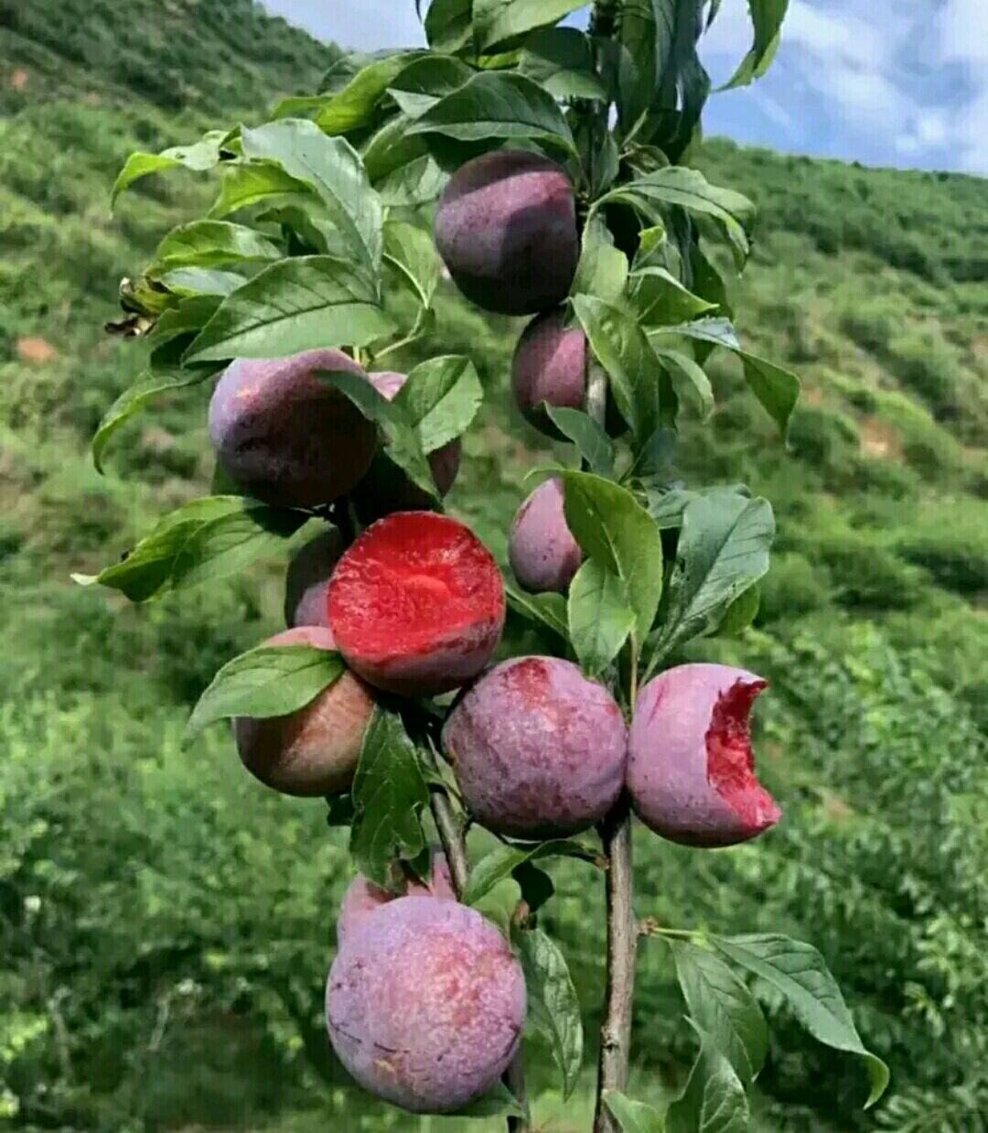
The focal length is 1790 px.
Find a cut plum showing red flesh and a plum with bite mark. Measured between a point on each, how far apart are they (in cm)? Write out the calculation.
Cut plum showing red flesh: at (417, 604), depth ≈ 49.1 cm
Plum with bite mark: at (698, 758), depth ≈ 48.3 cm
Difference in the image plane ≈ 8.6 cm
Depth difference = 49.1 - 48.3 = 0.8 cm
Distance = sqrt(difference in the image plane^2 + depth difference^2) = sqrt(8.6^2 + 0.8^2) = 8.6 cm
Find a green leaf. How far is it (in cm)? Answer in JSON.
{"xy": [199, 545], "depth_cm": 51.5}
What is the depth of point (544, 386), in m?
0.580
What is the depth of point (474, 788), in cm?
49.1
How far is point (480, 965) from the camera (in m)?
0.475
